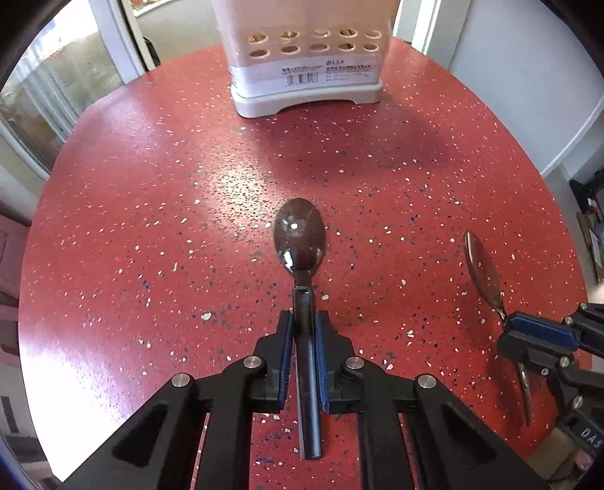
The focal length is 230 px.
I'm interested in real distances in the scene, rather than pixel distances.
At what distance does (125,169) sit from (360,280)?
25.1 centimetres

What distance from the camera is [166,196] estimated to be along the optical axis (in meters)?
0.162

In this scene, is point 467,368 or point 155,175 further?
point 155,175

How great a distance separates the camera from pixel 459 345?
12.0cm

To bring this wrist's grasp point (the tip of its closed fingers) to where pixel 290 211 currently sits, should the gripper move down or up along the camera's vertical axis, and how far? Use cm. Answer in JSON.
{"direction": "up", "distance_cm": 6.4}

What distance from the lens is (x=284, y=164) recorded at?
0.167 m

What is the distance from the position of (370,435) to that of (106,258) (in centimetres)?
21.6

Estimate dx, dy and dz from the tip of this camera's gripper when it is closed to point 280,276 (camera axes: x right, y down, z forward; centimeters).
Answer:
(-1.4, -2.4, 0.8)

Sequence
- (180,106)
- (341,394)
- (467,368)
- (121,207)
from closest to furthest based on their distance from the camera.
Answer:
(341,394) → (467,368) → (121,207) → (180,106)

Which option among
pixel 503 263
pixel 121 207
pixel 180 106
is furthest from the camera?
pixel 180 106

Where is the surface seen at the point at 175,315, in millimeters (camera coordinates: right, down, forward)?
(-83, 37, 130)

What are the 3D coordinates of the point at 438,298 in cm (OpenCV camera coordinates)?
(8.6, 2.6, 13.1)

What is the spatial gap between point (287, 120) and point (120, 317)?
0.712 feet

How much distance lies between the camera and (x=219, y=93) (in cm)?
21.3

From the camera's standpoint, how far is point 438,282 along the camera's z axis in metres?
0.135

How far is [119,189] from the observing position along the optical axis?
0.169 meters

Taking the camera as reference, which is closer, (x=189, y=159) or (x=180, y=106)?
(x=189, y=159)

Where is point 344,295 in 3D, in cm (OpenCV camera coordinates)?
(2.3, 2.2, 13.3)

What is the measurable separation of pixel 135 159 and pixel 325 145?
0.196m

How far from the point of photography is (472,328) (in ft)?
0.403

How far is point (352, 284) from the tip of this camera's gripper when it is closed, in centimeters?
3.4

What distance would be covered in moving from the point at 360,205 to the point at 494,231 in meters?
0.121

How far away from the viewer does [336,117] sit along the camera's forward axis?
7.38 inches

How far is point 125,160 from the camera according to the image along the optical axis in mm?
183

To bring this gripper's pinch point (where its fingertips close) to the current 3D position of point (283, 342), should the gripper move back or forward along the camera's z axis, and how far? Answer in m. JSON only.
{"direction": "back", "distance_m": 0.039}

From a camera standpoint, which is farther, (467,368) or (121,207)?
(121,207)

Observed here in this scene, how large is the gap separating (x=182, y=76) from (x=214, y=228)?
1.043 ft
